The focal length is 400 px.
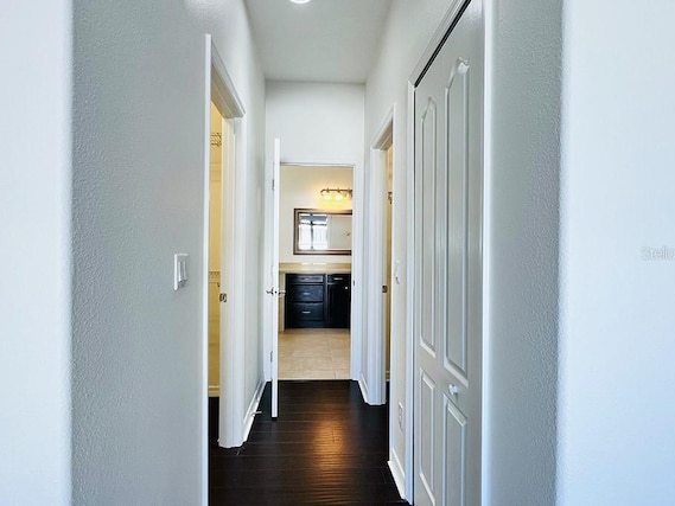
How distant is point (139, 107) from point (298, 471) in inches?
79.8

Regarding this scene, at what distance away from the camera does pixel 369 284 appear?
335cm

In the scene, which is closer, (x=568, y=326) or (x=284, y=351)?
(x=568, y=326)

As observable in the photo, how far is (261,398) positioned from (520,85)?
307 cm

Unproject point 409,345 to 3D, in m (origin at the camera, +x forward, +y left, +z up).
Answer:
(1.96, -0.35, -0.45)

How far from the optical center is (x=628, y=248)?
79 cm

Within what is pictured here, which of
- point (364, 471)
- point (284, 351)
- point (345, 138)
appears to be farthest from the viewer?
point (284, 351)

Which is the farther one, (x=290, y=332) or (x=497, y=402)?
(x=290, y=332)

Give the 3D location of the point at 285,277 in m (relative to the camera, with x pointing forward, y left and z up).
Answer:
(5.76, 0.76, -0.36)

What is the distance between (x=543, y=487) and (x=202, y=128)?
1.53 meters

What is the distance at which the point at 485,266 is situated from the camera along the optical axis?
3.57 ft

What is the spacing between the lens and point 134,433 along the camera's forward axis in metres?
0.96

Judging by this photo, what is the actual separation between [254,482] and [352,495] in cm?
52

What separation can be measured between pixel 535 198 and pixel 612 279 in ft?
0.71

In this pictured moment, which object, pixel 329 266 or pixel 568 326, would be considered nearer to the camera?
pixel 568 326

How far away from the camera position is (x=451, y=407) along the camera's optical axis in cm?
140

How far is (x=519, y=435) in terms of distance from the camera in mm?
927

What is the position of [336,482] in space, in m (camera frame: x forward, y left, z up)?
(2.11, 0.01, -1.22)

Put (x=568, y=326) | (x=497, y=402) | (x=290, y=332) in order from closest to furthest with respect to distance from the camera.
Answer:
(x=568, y=326) < (x=497, y=402) < (x=290, y=332)

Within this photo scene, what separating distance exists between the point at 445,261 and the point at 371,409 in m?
2.03

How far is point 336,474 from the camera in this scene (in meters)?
2.19

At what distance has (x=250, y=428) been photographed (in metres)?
2.71

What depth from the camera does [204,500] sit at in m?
1.61
